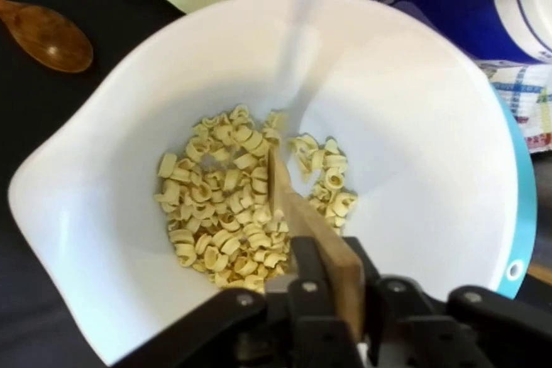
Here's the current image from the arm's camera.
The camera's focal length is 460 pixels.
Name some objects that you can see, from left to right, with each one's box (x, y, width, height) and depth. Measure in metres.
1. white mixing bowl: [9, 0, 526, 364], 0.338 m
2. small pasta piece: [158, 153, 19, 25], 0.376 m
3. small pasta piece: [169, 167, 21, 15], 0.389 m
4. small pasta piece: [175, 243, 22, 24], 0.399 m
5. small pasta piece: [190, 182, 23, 21], 0.402 m
6. small pasta piece: [218, 213, 23, 19], 0.415 m
7. small pasta piece: [223, 169, 17, 22], 0.406 m
8. small pasta piece: [233, 153, 25, 17], 0.405 m
9. small pasta piece: [233, 258, 25, 19], 0.418 m
10. small pasta piece: [248, 233, 24, 15], 0.418 m
11. small pasta piece: [324, 168, 19, 23], 0.416 m
12. small pasta piece: [331, 192, 26, 26], 0.417 m

